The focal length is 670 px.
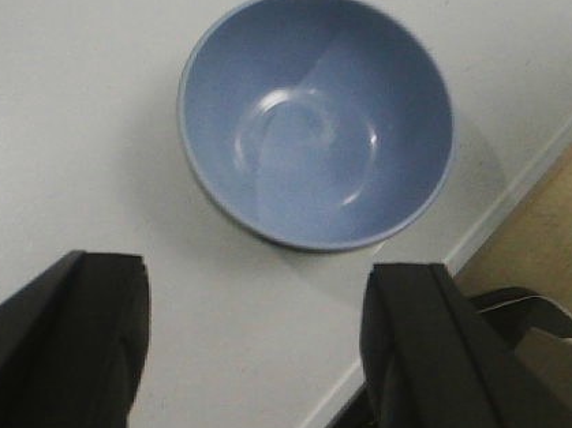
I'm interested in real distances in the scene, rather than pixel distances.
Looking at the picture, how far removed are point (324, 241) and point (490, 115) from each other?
0.468 ft

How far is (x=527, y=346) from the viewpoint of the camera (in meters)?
0.923

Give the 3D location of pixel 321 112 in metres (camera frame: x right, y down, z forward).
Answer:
(0.020, -0.057, 0.372)

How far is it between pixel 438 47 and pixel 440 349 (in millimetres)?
341

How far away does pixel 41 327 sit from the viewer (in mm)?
92

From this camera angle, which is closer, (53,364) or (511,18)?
(53,364)

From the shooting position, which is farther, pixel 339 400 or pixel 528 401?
pixel 339 400

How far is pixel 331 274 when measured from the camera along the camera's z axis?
1.218 ft

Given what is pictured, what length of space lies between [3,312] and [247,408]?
0.277 metres

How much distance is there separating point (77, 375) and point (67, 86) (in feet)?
1.076

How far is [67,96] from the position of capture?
1.259 feet

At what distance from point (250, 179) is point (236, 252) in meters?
0.044

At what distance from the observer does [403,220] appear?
30.7 cm

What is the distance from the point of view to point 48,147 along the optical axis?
14.83 inches

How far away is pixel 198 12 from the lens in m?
0.399

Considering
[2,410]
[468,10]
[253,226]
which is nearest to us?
[2,410]

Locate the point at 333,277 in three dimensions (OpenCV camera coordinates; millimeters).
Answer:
(26, 34, 371)

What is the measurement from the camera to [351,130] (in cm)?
37.2

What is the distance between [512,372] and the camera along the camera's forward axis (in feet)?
0.289

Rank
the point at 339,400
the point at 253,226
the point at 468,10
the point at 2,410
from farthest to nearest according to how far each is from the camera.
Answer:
the point at 468,10 → the point at 339,400 → the point at 253,226 → the point at 2,410

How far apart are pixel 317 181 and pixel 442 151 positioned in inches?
2.85

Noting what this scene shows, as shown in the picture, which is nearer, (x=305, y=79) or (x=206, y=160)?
(x=206, y=160)

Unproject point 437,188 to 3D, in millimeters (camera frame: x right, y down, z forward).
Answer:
(70, -12, 312)
